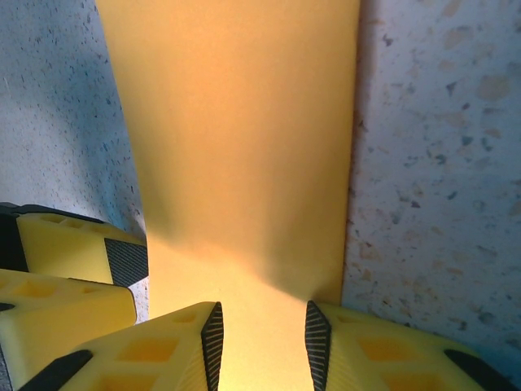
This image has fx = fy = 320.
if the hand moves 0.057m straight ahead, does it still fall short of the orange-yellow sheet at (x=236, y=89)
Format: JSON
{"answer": false}
